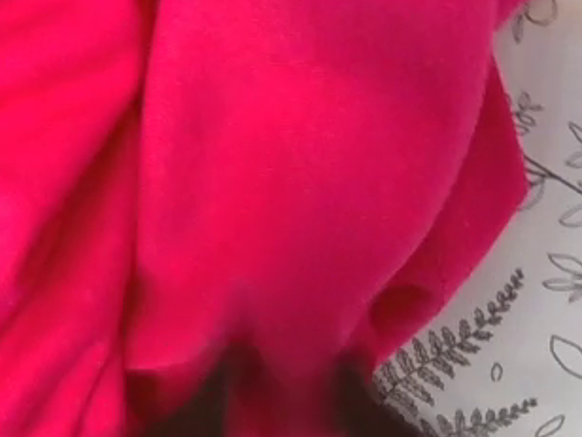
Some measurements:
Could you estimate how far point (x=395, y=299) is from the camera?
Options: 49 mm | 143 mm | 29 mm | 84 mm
143 mm
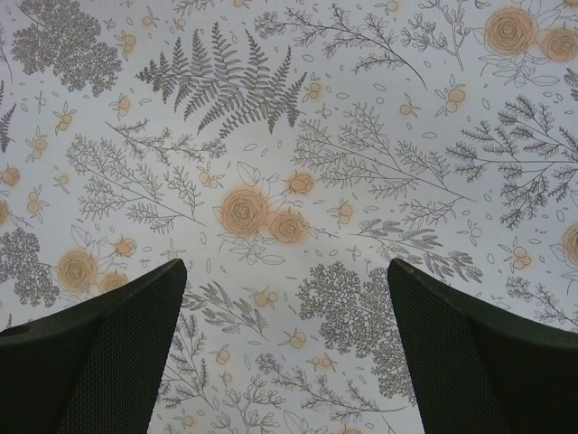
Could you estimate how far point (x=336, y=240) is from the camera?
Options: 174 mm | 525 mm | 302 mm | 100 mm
302 mm
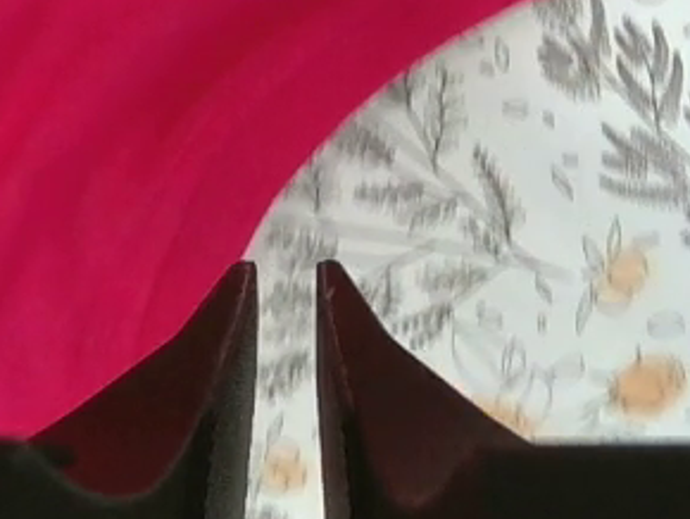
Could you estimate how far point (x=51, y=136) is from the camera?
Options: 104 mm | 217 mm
217 mm
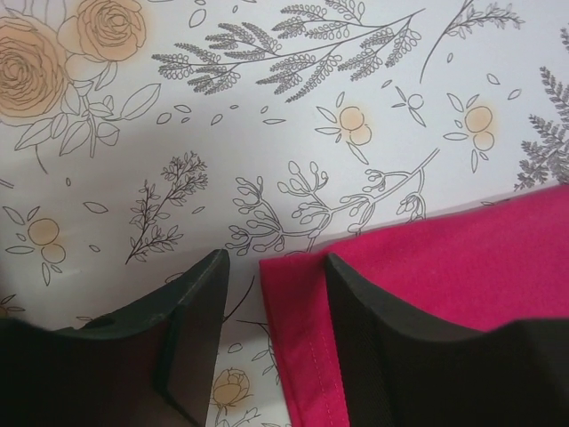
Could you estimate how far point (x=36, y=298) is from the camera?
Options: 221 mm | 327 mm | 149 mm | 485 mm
149 mm
